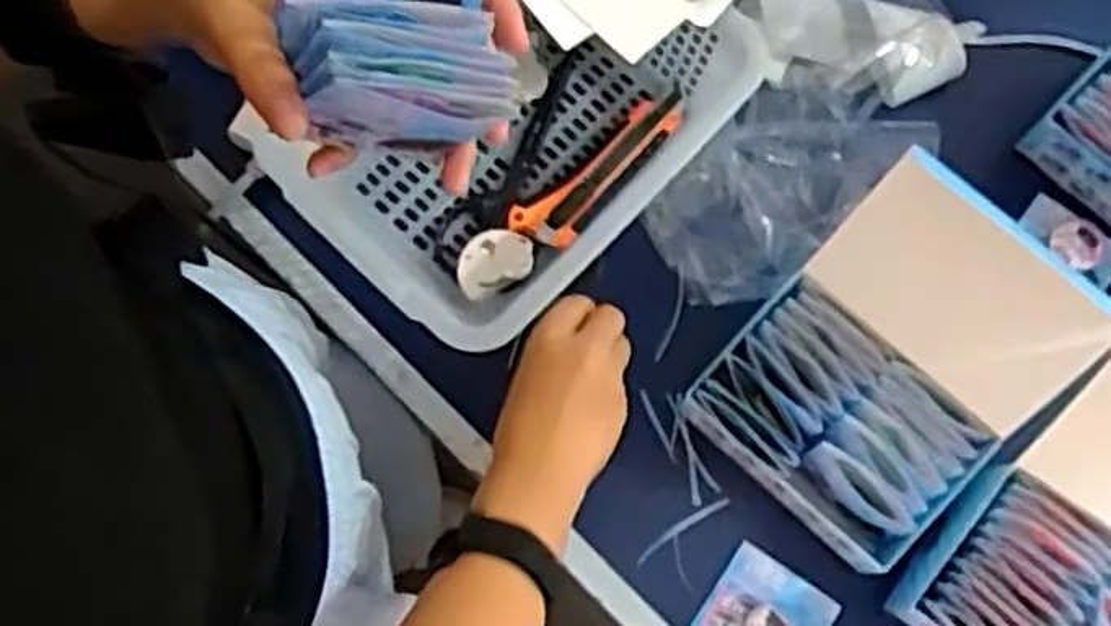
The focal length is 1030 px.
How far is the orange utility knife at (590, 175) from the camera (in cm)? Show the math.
Edge pixels: (511, 231), (679, 94)
True size across the view ≈ 13.8 cm
Size in pixels = √((679 - 511)² + (231 - 94)²) = 217 px
Depth = focal length × true size / size in pixels = 1030 × 13.8 / 217 = 65.5 cm
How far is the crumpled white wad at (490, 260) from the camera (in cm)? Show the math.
Edge pixels: (456, 265), (533, 265)
True size across the view ≈ 4.8 cm
Size in pixels = 533 - 456 = 77 px
Depth = focal length × true size / size in pixels = 1030 × 4.8 / 77 = 64.2 cm
